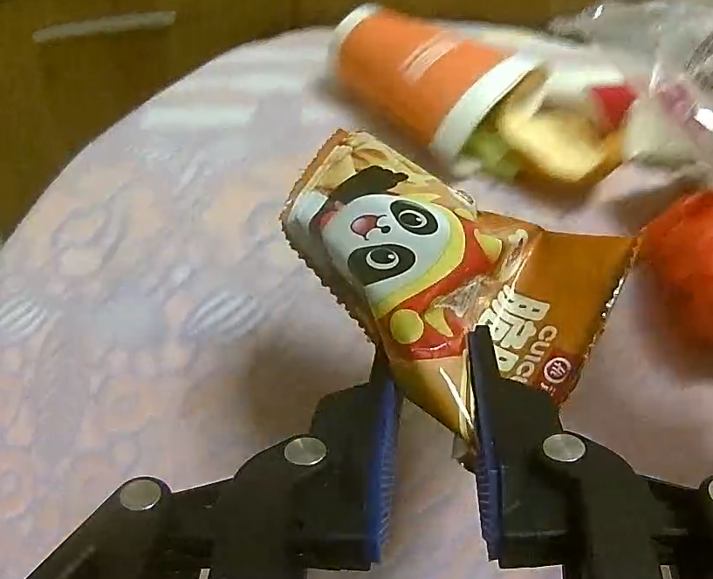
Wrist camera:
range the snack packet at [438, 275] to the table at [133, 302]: 15 cm
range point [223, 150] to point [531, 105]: 18 cm
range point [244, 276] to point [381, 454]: 15 cm
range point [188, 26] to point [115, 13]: 7 cm
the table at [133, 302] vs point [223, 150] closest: the table at [133, 302]
